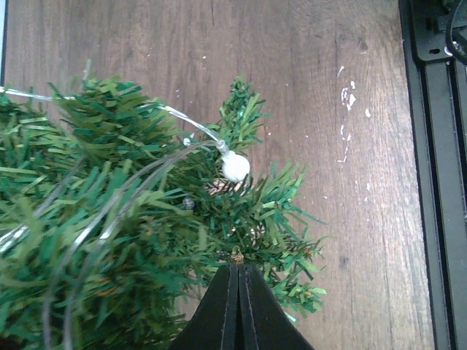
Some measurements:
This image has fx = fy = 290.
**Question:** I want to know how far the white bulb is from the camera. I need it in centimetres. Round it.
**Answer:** 16

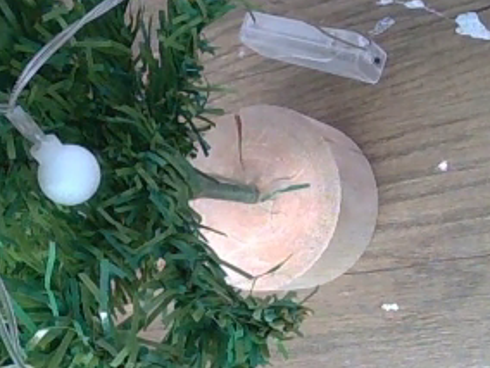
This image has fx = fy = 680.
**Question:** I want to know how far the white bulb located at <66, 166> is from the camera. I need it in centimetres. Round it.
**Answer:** 17

